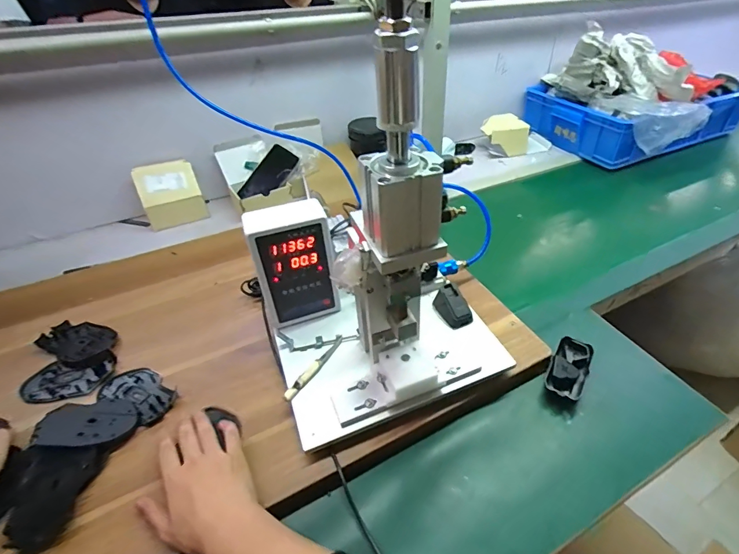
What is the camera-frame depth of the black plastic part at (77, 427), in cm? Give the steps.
Opposite edges: (35, 424), (138, 424)
Real span parallel to the image plane ≈ 12.8 cm
Span in pixels = 138 − 35 = 103 px
Focal length ≈ 410 px
Distance = focal length × real span ÷ span in pixels = 410 × 12.8 ÷ 103 = 51.0 cm
